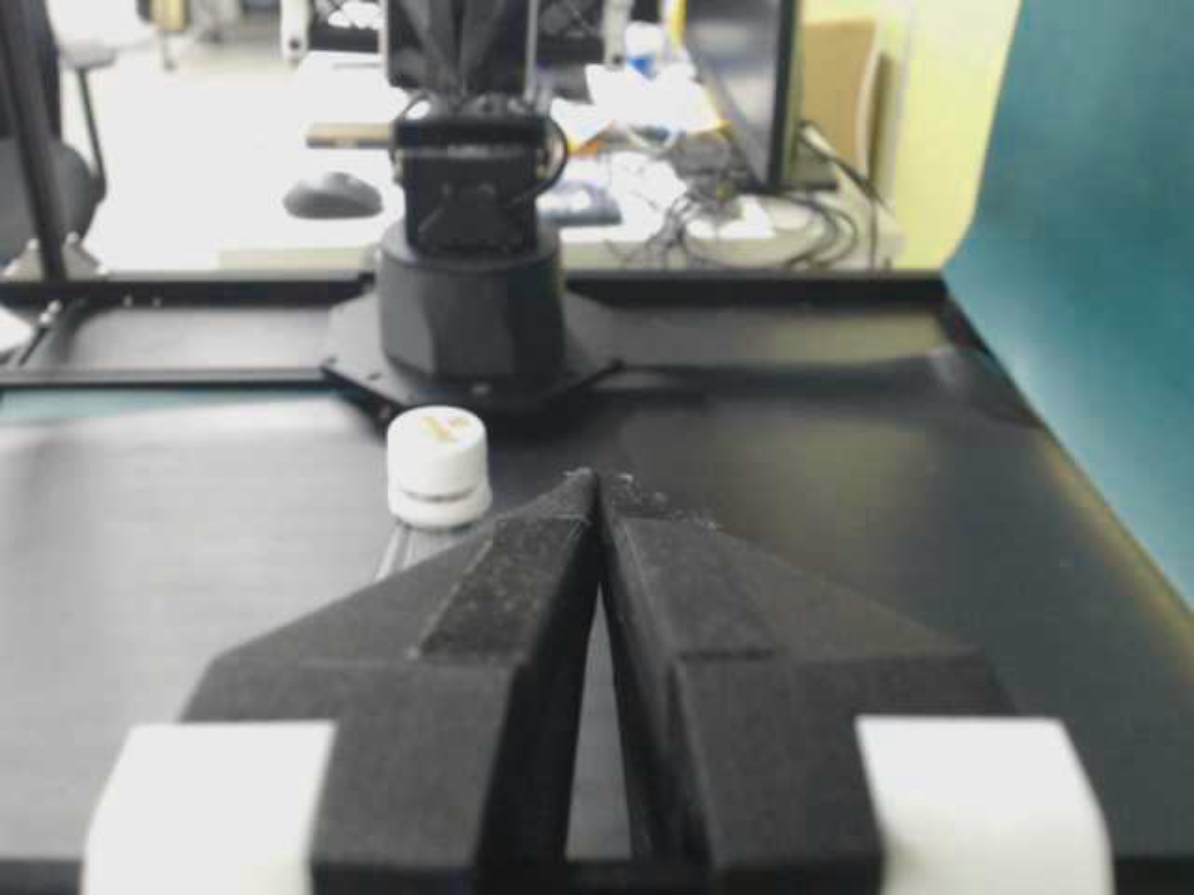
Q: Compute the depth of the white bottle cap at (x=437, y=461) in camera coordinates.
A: 37.2 centimeters.
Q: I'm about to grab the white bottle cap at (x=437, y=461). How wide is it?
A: 3.1 centimeters.
